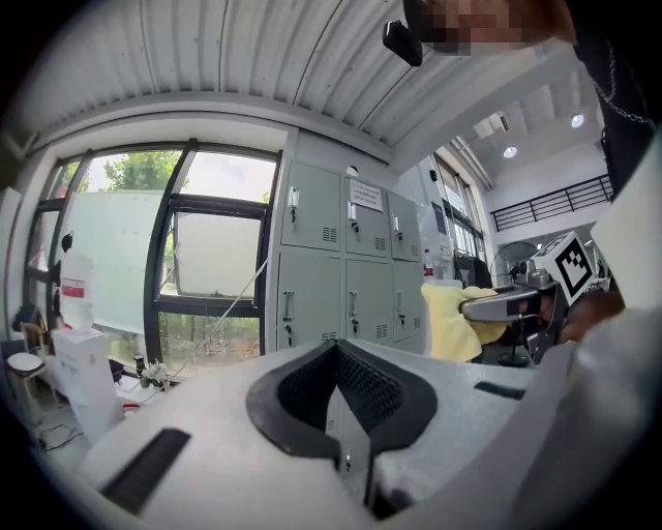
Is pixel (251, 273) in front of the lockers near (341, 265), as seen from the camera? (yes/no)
no
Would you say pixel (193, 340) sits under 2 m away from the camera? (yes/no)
yes
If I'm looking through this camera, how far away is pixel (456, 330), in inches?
6.2 in
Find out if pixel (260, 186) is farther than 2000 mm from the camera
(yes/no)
no
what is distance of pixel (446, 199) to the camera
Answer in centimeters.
287.8 cm
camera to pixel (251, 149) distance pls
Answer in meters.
1.315 m
